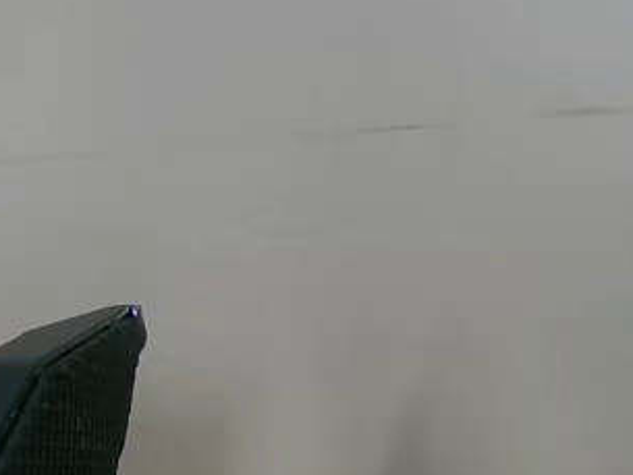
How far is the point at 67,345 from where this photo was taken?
82 millimetres

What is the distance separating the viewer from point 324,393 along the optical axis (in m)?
0.189

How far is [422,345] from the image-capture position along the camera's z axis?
203 mm

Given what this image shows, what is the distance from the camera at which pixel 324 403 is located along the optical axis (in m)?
0.186

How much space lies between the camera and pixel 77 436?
8.0 centimetres
